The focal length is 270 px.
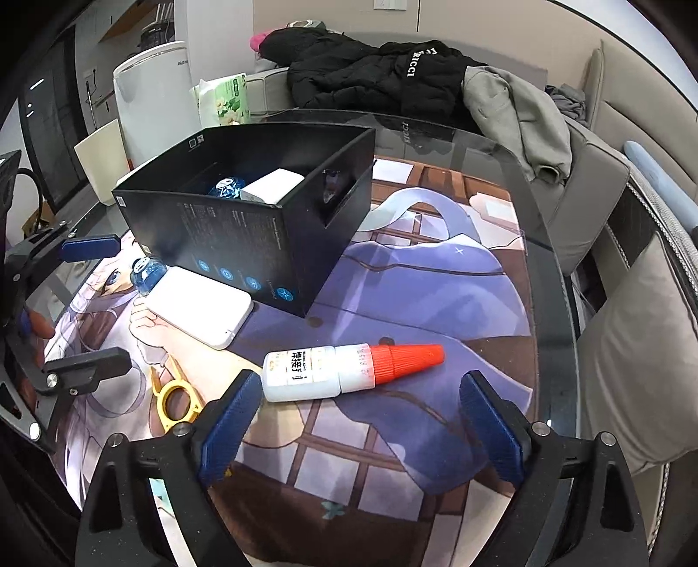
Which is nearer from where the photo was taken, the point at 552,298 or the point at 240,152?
the point at 552,298

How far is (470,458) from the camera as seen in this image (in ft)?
0.346

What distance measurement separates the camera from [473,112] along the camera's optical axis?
0.567 m

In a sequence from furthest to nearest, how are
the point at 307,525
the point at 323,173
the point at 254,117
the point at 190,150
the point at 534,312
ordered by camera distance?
the point at 254,117 → the point at 190,150 → the point at 534,312 → the point at 323,173 → the point at 307,525

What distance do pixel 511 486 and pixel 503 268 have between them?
151mm

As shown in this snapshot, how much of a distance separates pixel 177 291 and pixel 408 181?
23.4 cm

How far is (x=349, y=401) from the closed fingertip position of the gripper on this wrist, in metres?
0.015

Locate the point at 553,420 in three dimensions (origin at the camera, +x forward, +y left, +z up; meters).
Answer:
(0.115, -0.112, -0.069)

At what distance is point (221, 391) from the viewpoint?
0.399ft

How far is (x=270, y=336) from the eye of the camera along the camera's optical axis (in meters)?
0.143

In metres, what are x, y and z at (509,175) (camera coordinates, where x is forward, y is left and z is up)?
(0.304, -0.209, 0.179)

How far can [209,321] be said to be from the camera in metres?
0.140

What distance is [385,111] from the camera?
0.677m

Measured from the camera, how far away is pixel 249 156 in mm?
207

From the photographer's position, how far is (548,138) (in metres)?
0.508

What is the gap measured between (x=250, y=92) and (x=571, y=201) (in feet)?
3.480

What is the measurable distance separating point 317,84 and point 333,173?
0.847 metres

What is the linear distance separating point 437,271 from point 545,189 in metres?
0.706

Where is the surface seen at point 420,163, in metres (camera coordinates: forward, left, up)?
(0.288, -0.072, 0.169)

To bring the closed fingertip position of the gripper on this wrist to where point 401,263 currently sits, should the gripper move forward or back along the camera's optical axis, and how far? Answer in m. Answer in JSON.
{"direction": "forward", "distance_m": 0.051}

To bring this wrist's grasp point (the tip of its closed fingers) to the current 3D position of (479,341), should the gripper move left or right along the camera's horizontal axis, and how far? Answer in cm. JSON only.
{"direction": "right", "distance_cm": 6.8}

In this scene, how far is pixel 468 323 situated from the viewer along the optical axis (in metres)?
0.153

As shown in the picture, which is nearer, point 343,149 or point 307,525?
point 307,525

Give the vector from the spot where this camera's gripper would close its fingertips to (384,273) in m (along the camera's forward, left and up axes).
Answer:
(0.045, -0.014, 0.055)

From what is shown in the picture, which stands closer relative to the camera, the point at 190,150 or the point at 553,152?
the point at 190,150

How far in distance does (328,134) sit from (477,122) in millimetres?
665

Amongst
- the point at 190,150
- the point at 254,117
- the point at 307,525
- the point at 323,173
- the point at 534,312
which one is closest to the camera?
the point at 307,525
